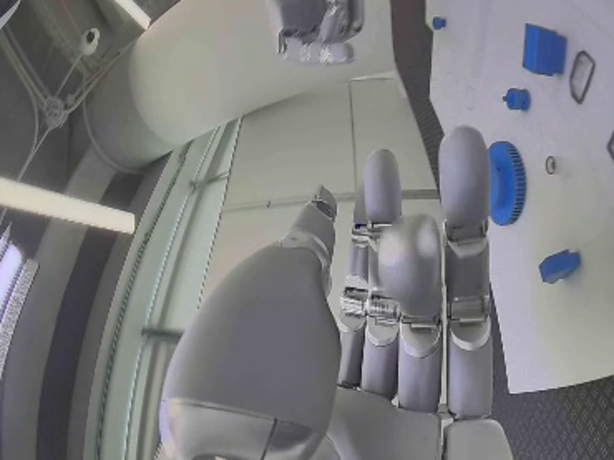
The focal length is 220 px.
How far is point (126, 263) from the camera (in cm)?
135.4
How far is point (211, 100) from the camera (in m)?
1.340
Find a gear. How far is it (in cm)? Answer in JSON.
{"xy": [505, 181], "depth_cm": 14.5}
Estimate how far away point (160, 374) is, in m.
1.437
